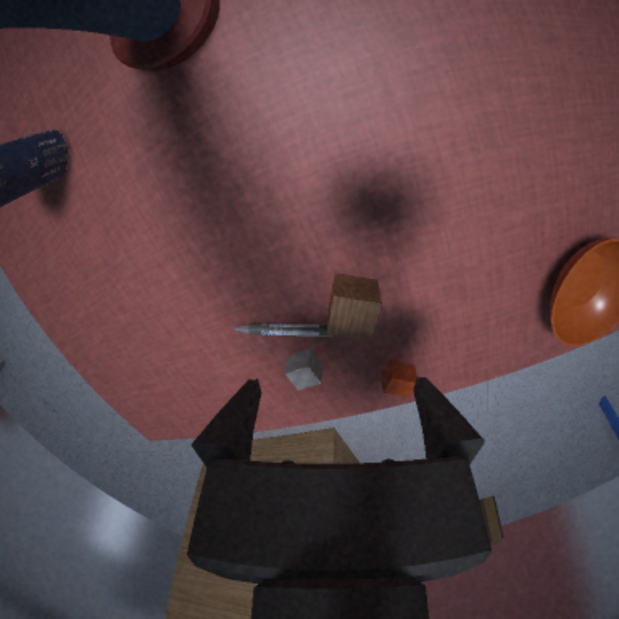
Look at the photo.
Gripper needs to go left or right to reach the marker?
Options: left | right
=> left
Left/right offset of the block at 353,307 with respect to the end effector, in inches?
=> 0.5 inches right
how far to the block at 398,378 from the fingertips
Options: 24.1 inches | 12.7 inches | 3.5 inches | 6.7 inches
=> 6.7 inches
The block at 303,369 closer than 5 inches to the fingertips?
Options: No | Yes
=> No
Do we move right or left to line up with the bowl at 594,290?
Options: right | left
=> right
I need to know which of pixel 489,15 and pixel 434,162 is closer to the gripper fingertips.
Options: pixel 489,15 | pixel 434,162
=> pixel 434,162
